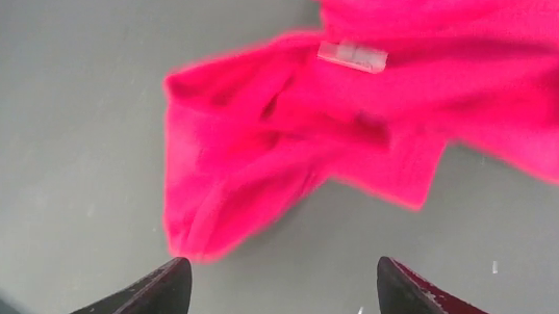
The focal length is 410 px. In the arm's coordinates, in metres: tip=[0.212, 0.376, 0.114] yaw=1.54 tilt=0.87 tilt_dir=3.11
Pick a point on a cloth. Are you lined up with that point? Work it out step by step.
Cloth: at (505, 51)
Spot straight below the gripper: (284, 243)
Offset right in the image ≈ 0.086 m
Offset up in the image ≈ 0.084 m
Image right, in the arm's axes = (cos(yaw), sin(yaw)) = (cos(1.54), sin(1.54)) = (0.031, 1.000)
Image up, in the arm's axes = (-sin(yaw), cos(yaw)) = (-1.000, 0.031)
Move = offset right · image right + offset up · image up = 0.086 · (0.031, 1.000) + 0.084 · (-1.000, 0.031) = (-0.081, 0.089) m
Target = tip + move = (0.212, 0.376) + (-0.081, 0.089) = (0.131, 0.465) m
Distance to move = √((-0.081)² + 0.089²) = 0.120 m
Lined up (within 0.02 m)? 0.120 ≥ 0.02, so no
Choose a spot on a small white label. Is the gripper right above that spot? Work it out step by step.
Small white label: at (369, 60)
Spot straight below the gripper: (284, 243)
Offset right in the image ≈ 0.036 m
Offset up in the image ≈ 0.086 m
Image right, in the arm's axes = (cos(yaw), sin(yaw)) = (cos(1.54), sin(1.54)) = (0.031, 1.000)
Image up, in the arm's axes = (-sin(yaw), cos(yaw)) = (-1.000, 0.031)
Move = offset right · image right + offset up · image up = 0.036 · (0.031, 1.000) + 0.086 · (-1.000, 0.031) = (-0.085, 0.039) m
Target = tip + move = (0.212, 0.376) + (-0.085, 0.039) = (0.127, 0.415) m
Distance to move = √((-0.085)² + 0.039²) = 0.094 m
Lined up (within 0.02 m)? 0.094 ≥ 0.02, so no
